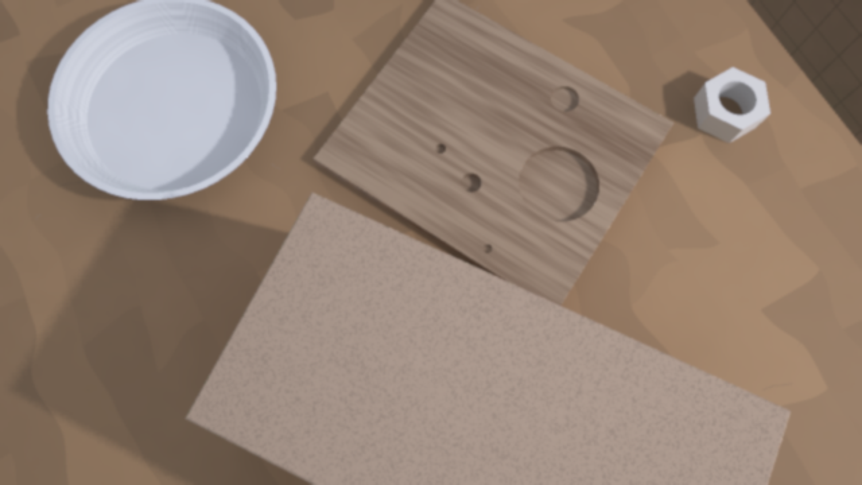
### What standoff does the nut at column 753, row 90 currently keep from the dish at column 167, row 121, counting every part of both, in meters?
0.276

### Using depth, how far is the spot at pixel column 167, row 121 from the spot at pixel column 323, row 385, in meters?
0.237

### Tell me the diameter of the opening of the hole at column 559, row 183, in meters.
0.051

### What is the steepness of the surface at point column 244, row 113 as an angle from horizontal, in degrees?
0

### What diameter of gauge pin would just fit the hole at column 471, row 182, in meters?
0.013

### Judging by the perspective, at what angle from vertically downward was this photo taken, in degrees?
17

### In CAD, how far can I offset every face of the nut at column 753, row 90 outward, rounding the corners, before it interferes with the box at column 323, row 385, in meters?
0.173

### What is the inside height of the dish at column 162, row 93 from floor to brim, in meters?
0.021

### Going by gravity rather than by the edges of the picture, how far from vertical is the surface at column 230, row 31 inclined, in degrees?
26

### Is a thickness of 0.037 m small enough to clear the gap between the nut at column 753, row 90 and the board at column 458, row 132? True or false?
False.

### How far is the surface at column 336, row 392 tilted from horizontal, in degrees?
0

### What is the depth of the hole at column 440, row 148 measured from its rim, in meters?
0.004

